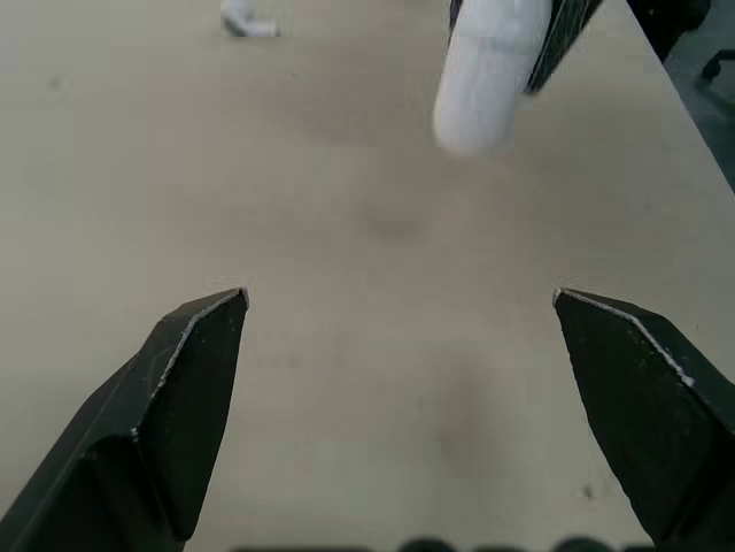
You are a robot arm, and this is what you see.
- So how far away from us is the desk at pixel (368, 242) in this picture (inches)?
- 5.9 in
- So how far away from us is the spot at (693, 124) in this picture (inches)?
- 8.5 in
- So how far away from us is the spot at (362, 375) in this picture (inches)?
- 4.8 in
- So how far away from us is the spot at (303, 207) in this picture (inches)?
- 6.1 in
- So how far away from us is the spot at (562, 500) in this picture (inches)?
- 4.1 in
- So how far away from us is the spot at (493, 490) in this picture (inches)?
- 4.2 in
